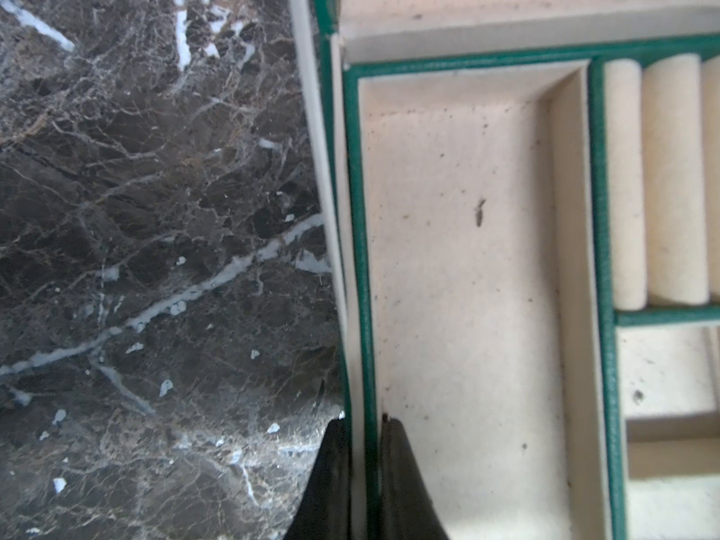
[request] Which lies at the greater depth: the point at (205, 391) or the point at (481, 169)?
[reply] My answer is the point at (205, 391).
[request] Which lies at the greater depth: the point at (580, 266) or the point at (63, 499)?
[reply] My answer is the point at (63, 499).
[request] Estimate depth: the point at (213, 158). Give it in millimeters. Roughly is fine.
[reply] Roughly 142 millimetres.
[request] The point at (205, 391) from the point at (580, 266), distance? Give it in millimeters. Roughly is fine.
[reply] Around 161 millimetres, point to point.
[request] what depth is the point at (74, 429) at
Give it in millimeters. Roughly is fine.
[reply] Roughly 151 millimetres from the viewpoint.
